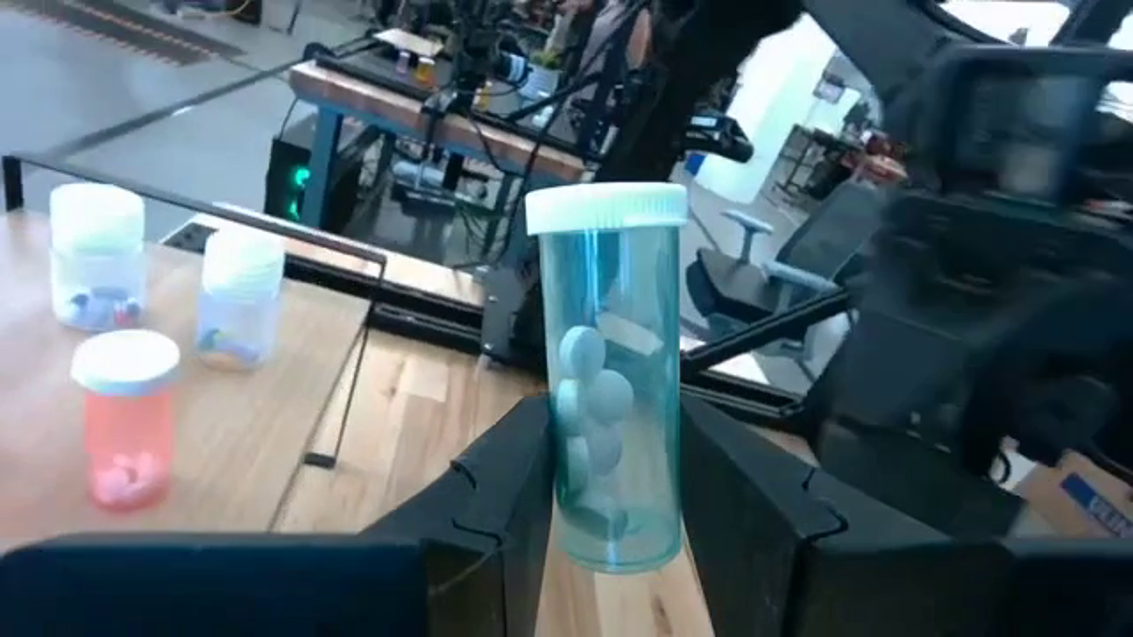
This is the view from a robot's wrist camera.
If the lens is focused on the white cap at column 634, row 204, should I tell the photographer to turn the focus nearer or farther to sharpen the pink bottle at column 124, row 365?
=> Farther.
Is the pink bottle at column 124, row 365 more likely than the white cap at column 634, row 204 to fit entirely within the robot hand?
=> No.
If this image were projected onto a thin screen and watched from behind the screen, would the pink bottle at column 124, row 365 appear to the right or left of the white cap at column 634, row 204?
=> Right.
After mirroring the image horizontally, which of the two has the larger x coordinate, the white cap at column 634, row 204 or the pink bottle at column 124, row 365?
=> The pink bottle.
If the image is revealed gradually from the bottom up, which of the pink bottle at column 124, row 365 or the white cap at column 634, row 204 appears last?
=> The white cap.
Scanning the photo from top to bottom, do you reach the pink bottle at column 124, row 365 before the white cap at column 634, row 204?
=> No.
